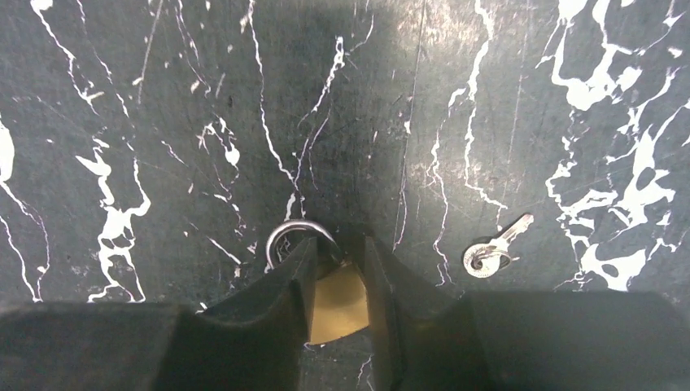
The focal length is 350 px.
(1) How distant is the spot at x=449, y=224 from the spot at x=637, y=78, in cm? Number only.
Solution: 8.4
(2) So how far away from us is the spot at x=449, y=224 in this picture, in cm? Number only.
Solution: 14.8
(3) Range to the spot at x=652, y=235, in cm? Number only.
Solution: 14.7
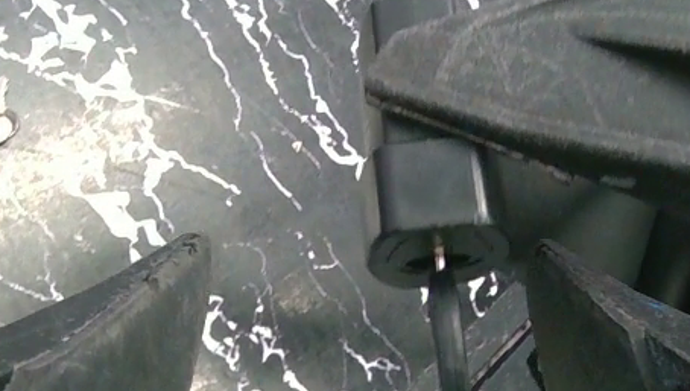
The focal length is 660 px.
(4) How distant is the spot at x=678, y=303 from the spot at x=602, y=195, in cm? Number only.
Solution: 3.2
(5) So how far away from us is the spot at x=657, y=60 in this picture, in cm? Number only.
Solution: 10.4
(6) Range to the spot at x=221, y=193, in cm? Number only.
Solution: 36.9
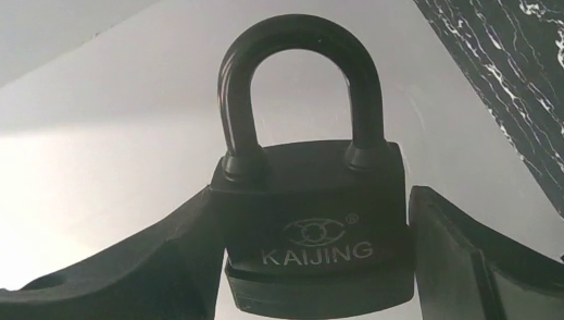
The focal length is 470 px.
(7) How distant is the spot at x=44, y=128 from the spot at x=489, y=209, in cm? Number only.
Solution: 77.9
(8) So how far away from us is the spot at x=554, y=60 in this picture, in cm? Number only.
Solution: 47.3
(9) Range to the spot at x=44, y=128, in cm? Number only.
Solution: 87.2
